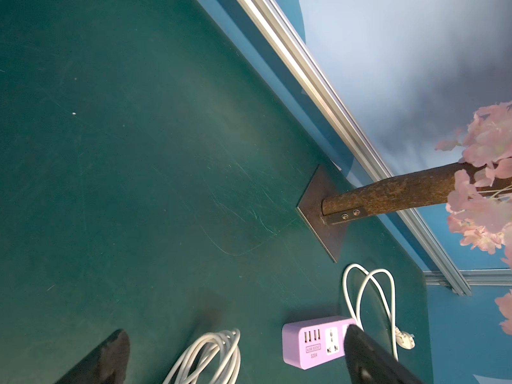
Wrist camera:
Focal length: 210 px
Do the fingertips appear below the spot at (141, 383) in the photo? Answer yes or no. No.
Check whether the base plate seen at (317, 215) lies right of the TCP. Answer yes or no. Yes.
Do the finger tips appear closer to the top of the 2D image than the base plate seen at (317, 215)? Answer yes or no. No.
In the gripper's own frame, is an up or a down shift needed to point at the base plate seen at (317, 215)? Down.
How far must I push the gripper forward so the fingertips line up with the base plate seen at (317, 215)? 0.30 m.
